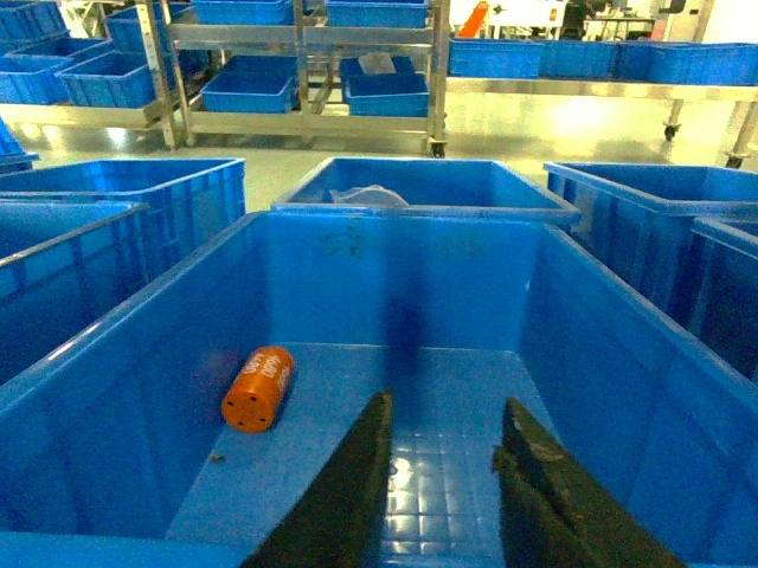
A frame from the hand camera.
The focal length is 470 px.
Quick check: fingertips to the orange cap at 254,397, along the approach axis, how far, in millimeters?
Roughly 220 millimeters ahead of the tips.

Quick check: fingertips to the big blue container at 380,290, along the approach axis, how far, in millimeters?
Roughly 384 millimeters ahead of the tips.

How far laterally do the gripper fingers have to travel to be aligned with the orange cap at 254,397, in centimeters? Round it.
Something like 12 centimeters left.

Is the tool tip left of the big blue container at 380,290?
no

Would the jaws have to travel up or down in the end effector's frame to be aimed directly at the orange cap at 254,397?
It's down.

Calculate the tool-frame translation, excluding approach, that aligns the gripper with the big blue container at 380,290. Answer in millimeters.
Go 22 millimeters left and 192 millimeters down.

